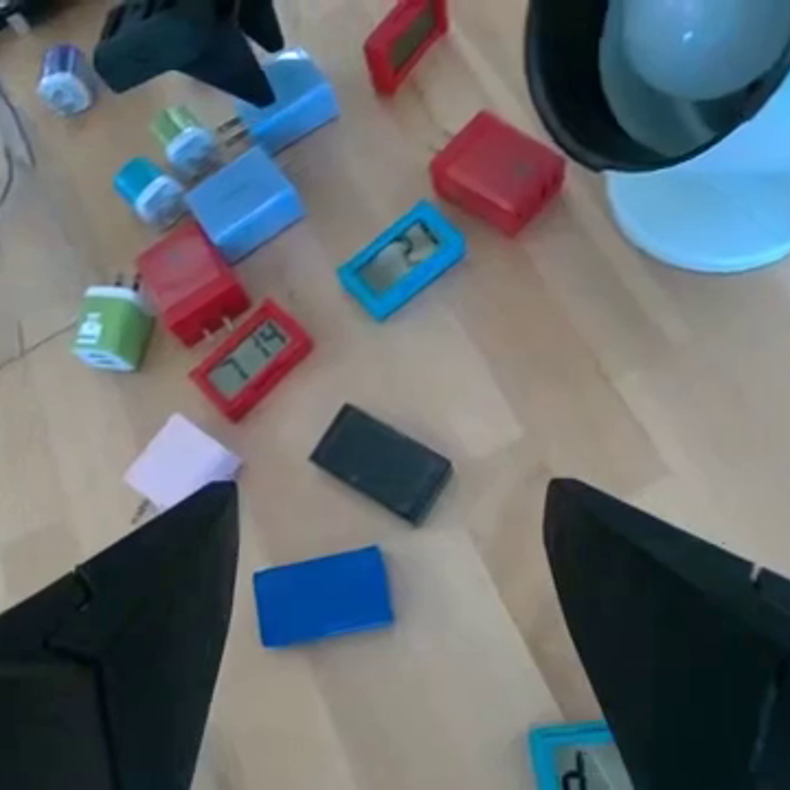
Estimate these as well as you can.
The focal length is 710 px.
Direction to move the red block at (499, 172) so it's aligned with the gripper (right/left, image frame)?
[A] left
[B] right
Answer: A
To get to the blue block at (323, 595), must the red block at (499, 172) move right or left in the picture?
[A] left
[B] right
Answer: A
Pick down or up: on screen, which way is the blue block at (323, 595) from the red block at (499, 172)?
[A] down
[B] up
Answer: A
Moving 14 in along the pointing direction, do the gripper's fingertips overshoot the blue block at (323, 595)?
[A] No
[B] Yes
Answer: B
